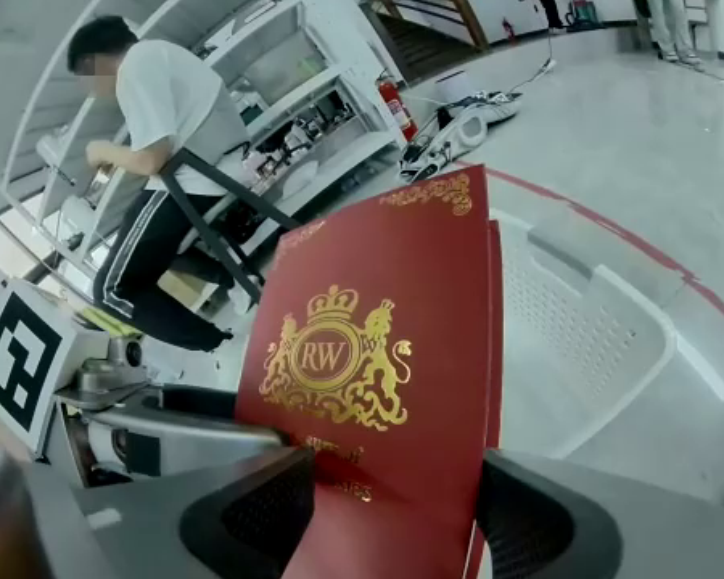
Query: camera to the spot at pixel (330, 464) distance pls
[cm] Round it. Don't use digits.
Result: nine centimetres
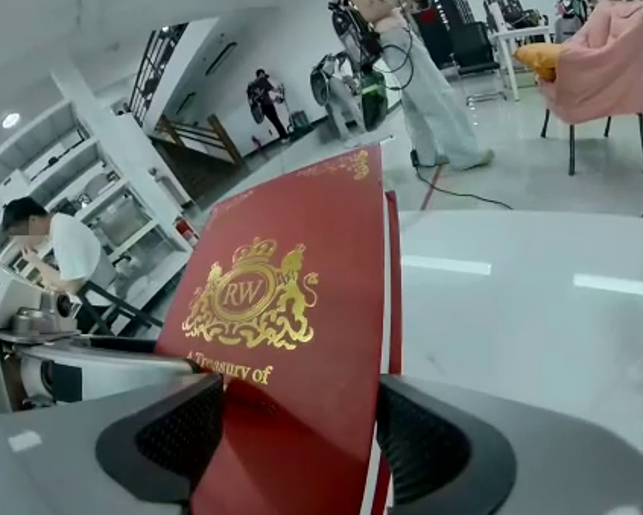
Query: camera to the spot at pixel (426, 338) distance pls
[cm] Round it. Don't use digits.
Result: twenty-five centimetres
